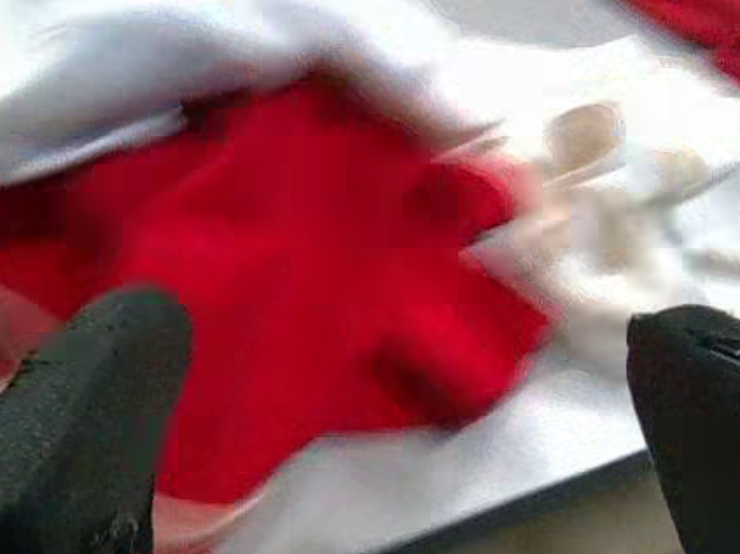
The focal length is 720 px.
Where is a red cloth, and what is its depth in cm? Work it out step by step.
Pixel: (308, 233)
Edges: (191, 128), (281, 464)
Size in pixels = √((281 - 191)² + (464 - 128)²) = 348 px
Actual size ≈ 10.5 cm
Depth = focal length · actual size / size in pixels = 720 · 10.5 / 348 = 21.7 cm
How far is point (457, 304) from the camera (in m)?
0.254
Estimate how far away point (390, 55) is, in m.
0.236
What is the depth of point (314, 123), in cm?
23.7
